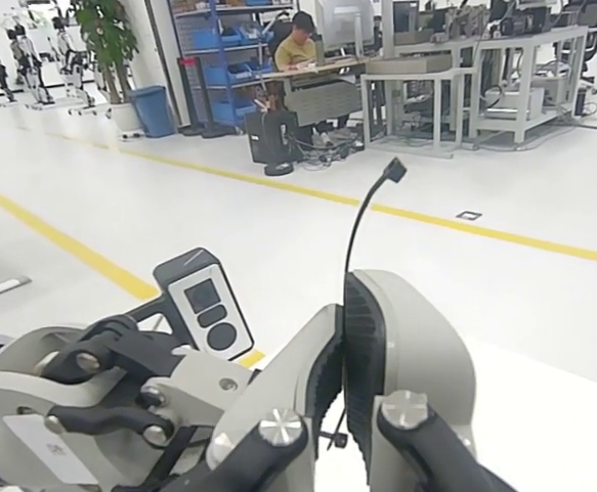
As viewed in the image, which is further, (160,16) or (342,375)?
(160,16)

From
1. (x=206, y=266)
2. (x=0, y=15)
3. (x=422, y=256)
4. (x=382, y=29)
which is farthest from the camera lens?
(x=0, y=15)

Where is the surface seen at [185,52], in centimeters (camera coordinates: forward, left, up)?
(511.5, 110.9, 193.5)

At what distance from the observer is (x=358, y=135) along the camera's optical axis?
424.1 cm

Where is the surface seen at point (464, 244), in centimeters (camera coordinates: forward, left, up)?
(229.5, -86.8, -1.0)

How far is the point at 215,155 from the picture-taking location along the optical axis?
14.871 ft

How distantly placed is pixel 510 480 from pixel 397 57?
4.109 m

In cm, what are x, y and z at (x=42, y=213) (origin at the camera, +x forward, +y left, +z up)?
(360.9, 185.0, 20.0)

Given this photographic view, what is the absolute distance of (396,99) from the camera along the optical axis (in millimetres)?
4159

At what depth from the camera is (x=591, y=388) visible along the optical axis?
465 mm

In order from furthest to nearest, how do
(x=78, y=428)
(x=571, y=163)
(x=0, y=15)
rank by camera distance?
(x=0, y=15) > (x=571, y=163) > (x=78, y=428)

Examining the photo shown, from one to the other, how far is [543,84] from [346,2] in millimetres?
1808

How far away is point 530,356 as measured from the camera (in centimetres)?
147.8

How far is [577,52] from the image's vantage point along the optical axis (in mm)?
3858

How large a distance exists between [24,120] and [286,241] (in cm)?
534.0

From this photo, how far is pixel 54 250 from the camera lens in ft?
9.616

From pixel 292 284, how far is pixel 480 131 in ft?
8.910

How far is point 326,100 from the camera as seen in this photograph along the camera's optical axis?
13.522 feet

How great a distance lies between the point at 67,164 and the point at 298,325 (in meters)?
3.929

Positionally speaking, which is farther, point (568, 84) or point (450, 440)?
point (568, 84)

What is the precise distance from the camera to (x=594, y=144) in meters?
3.510

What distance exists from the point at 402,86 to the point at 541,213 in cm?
206.4

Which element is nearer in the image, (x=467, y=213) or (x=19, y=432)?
(x=19, y=432)
